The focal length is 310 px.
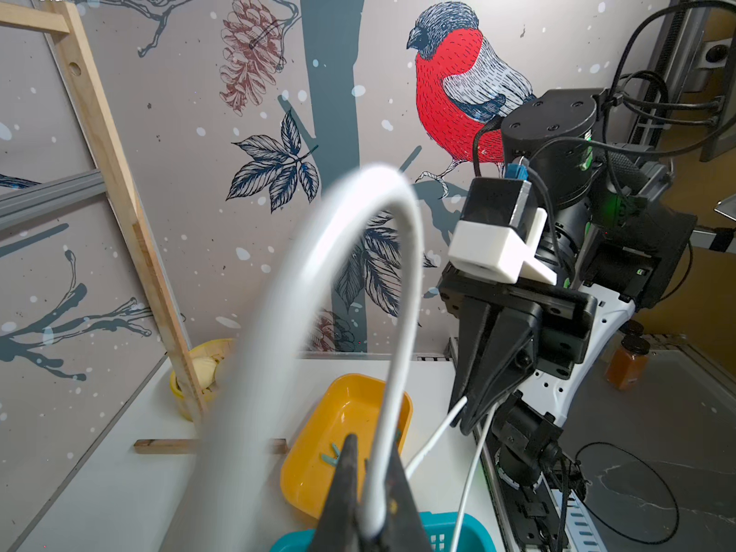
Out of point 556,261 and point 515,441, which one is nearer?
point 556,261

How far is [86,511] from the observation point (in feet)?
1.600

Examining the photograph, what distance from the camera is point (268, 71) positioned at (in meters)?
0.544

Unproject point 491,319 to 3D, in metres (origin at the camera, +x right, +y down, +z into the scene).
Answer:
(0.085, 0.027, 0.216)

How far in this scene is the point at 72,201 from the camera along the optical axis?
0.518 m

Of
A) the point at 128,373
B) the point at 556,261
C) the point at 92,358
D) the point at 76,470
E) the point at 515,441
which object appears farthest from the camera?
the point at 128,373

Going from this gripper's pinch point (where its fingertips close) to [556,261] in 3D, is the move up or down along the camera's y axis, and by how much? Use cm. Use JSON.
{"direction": "up", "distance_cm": 5.9}

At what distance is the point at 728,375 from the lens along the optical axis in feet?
2.277

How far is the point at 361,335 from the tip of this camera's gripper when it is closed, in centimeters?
73.0

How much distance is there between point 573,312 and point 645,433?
598 mm

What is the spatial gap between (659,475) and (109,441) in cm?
97.0

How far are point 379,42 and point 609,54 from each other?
38.8 centimetres

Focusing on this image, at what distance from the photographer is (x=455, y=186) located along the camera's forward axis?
0.632 metres

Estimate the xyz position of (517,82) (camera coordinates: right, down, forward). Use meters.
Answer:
(0.263, -0.320, 0.545)

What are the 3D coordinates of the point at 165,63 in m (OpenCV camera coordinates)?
(-0.362, -0.356, 0.540)

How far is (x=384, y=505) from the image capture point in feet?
0.226

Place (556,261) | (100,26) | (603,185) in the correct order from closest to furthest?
(556,261) < (603,185) < (100,26)

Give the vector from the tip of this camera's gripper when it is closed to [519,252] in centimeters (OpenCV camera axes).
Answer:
(8.1, -6.0, 6.9)

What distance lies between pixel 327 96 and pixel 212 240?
39.0 centimetres

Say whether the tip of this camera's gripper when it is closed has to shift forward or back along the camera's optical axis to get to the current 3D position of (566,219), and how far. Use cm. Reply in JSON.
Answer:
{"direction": "forward", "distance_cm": 14.4}

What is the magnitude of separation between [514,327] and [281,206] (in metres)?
0.564

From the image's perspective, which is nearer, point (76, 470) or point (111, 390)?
point (76, 470)

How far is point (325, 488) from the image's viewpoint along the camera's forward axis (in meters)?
0.509

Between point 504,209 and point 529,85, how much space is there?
0.527m

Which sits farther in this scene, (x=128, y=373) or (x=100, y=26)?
(x=128, y=373)

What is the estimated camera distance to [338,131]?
23.19 inches

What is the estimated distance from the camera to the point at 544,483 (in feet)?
1.630
